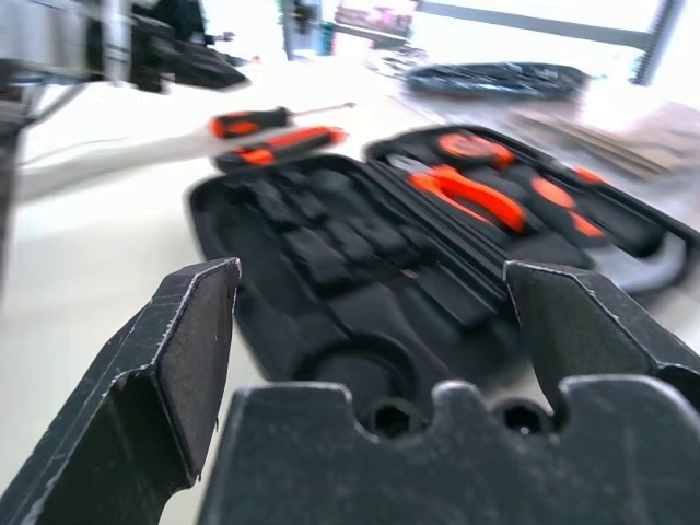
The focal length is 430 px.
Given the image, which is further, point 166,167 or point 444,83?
point 444,83

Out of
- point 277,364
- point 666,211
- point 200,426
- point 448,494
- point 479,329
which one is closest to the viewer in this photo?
point 448,494

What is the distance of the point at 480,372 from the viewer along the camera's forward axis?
0.210 meters

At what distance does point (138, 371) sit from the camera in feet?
0.185

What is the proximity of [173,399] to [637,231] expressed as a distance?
32.4 centimetres

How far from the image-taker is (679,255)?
0.266m

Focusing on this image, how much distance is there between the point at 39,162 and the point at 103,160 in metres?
0.061

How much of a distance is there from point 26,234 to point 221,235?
16.0cm

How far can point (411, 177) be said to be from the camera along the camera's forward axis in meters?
0.337

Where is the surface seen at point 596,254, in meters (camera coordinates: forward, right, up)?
(0.271, 0.160, 0.002)

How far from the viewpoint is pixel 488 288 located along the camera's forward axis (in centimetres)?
24.7

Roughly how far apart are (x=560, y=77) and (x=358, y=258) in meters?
0.423

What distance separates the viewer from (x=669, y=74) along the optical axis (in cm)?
78.5

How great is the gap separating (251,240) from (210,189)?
0.066 meters

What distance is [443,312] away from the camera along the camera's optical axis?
24.4 cm

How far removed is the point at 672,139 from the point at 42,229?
566 millimetres

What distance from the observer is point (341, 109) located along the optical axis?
1.816ft

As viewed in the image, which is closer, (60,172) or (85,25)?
(85,25)

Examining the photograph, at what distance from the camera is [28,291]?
0.274 metres

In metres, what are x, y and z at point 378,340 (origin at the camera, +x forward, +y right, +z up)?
(0.217, 0.017, -0.042)

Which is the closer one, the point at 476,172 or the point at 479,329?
the point at 479,329

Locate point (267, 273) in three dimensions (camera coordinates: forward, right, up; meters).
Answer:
(0.265, -0.048, -0.010)

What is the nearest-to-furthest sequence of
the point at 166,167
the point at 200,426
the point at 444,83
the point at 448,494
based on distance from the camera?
1. the point at 448,494
2. the point at 200,426
3. the point at 166,167
4. the point at 444,83
